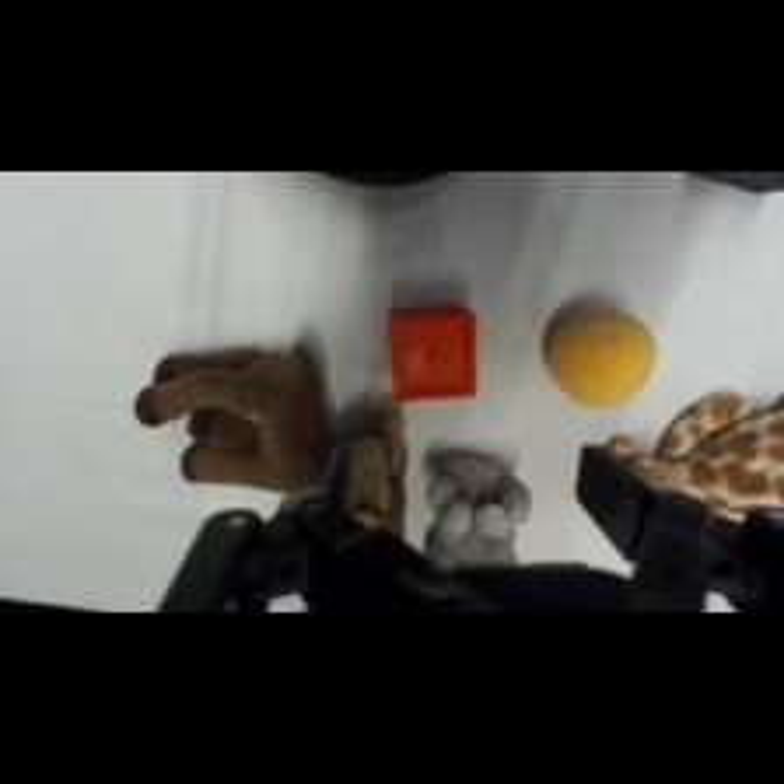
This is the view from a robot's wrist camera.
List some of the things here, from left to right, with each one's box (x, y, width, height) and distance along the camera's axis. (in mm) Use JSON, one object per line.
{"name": "brown plush toy", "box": [136, 346, 270, 190], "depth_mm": 306}
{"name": "red plastic box", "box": [388, 304, 88, 98], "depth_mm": 280}
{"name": "gray plush toy", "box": [424, 455, 108, 115], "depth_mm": 315}
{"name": "orange ball", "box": [546, 312, 112, 94], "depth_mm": 278}
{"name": "giraffe plush toy", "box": [609, 396, 175, 122], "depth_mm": 322}

